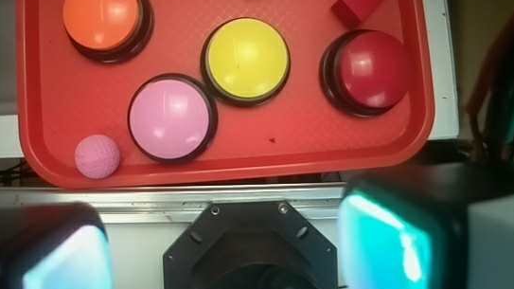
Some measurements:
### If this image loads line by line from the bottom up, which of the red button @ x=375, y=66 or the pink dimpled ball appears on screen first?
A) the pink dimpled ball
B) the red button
A) the pink dimpled ball

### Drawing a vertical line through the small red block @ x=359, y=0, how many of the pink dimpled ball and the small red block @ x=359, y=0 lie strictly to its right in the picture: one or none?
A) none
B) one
A) none

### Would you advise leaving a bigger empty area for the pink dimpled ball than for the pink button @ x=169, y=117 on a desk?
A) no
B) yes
A) no

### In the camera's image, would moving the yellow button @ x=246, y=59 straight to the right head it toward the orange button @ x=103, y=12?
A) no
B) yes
A) no

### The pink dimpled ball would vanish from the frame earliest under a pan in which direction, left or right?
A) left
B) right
B) right

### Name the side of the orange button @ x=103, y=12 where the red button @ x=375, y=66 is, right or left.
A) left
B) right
B) right

